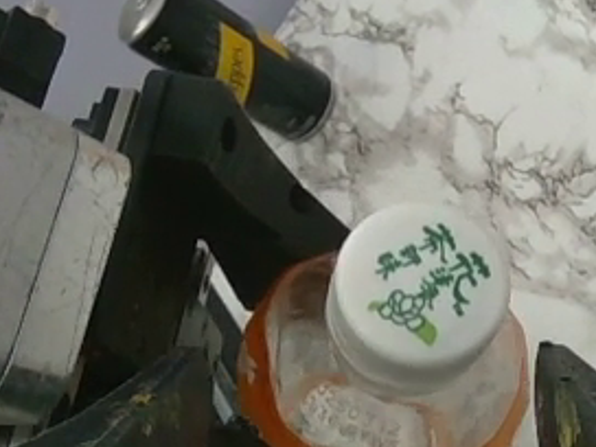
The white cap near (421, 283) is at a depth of 14 cm.
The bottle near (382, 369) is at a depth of 14 cm.
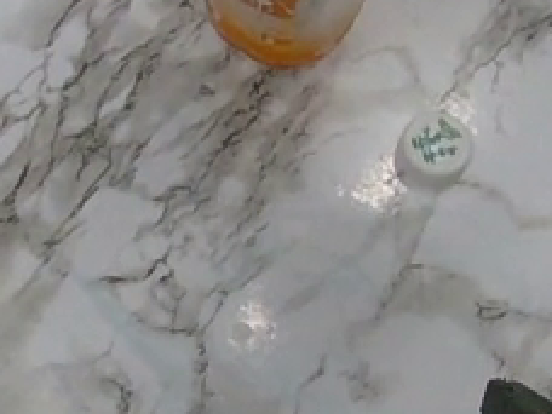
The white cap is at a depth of 39 cm.
